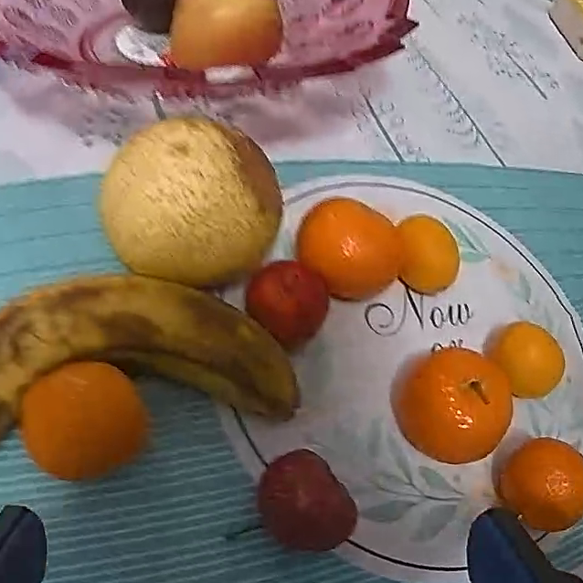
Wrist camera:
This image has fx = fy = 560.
Question: which is narrower irl: the orange at (x=82, y=420) or the pale round fruit at (x=190, y=204)?
Answer: the orange

Question: is the orange at (x=82, y=420) down or up from the pale round fruit at (x=190, y=204) in the frame
Answer: down

Question: Given that the orange at (x=82, y=420) won't move, must the apple go left or right to reach it?
Answer: left

Question: Find the browned banana in the image. Is the apple to the right or left of it?
Answer: right

Question: Assuming the apple stays put, should the browned banana be carried down or up in the picture to reach it?
Answer: up

